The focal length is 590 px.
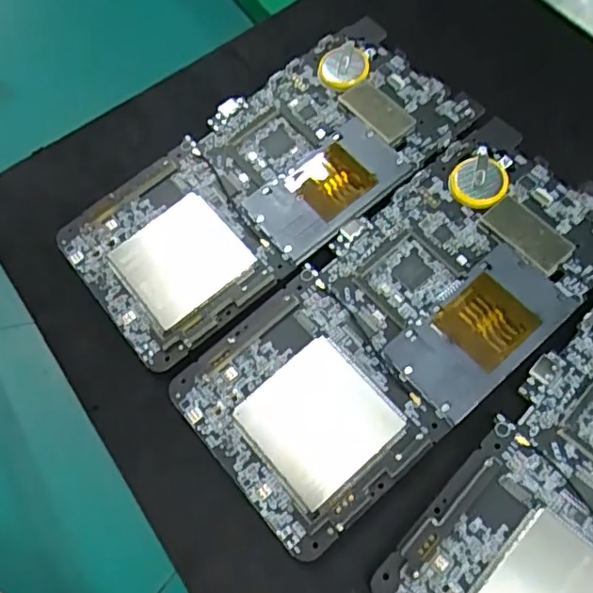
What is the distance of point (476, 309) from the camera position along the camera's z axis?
19.2cm

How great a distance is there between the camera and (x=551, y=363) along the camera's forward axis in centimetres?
18.5

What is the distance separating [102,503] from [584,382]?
0.159m

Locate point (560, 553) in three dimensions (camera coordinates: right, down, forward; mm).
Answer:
(74, 72, 164)

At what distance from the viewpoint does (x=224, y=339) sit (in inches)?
7.92

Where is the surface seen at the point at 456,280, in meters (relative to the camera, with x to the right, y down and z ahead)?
(0.054, -0.005, 0.198)

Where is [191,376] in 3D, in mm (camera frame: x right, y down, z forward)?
(-35, 27, 198)

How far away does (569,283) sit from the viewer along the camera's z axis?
19.2 cm

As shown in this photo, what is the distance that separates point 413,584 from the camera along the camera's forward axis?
0.550ft

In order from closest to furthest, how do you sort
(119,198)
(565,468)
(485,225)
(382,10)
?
1. (565,468)
2. (485,225)
3. (119,198)
4. (382,10)

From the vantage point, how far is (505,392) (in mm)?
185

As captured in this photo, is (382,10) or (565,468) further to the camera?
(382,10)

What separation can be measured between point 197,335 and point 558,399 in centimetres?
11.8

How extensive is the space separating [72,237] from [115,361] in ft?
0.170

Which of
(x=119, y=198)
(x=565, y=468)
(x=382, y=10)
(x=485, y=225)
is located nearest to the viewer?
(x=565, y=468)

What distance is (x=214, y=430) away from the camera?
0.191 meters

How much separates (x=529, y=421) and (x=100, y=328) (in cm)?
14.8

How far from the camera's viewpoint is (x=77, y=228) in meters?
0.222

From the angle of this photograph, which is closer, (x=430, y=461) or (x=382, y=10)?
(x=430, y=461)

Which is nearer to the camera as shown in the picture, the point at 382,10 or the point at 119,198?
the point at 119,198

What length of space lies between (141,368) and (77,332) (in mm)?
29

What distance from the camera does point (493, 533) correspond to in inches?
6.72

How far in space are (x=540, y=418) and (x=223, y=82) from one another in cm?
17.5
